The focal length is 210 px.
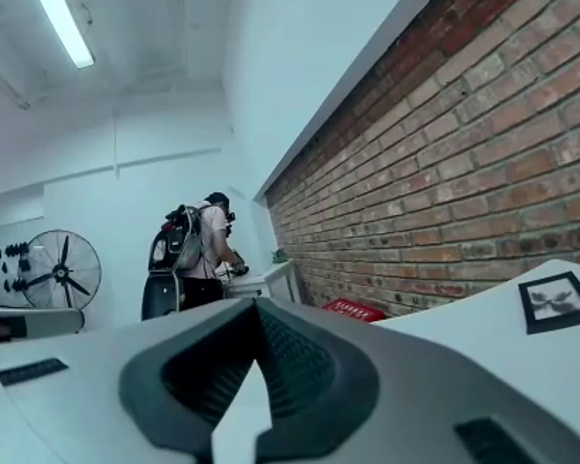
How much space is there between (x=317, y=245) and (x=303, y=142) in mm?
650

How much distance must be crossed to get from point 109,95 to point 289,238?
113.46 inches

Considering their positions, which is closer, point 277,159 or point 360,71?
point 360,71

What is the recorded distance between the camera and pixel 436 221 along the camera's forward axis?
60.9cm

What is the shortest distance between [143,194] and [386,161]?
226.6 cm

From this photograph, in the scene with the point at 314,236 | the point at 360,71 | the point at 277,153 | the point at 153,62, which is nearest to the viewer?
the point at 360,71

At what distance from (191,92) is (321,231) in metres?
2.427

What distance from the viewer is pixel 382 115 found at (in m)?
0.662

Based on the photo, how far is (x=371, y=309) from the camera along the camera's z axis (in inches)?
38.44

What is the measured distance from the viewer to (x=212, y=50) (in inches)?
67.88

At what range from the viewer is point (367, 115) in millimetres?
723

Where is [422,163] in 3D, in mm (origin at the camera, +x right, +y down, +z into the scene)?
(414, -196, 595)

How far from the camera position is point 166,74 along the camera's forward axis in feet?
6.166

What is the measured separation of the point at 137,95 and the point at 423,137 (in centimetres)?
304.0

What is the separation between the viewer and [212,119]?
7.340 ft

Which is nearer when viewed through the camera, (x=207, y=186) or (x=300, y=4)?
(x=300, y=4)

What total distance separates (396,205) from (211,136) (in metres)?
2.218

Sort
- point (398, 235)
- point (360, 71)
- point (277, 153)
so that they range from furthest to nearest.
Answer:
point (277, 153) > point (398, 235) > point (360, 71)

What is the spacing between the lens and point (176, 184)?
2.053 meters

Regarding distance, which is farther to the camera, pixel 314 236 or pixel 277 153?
pixel 314 236

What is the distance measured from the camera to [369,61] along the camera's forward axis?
1.776 ft

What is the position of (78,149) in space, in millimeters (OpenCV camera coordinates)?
(-2466, -886, 1645)

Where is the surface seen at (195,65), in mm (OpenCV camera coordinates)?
(-1065, -1931, 1864)
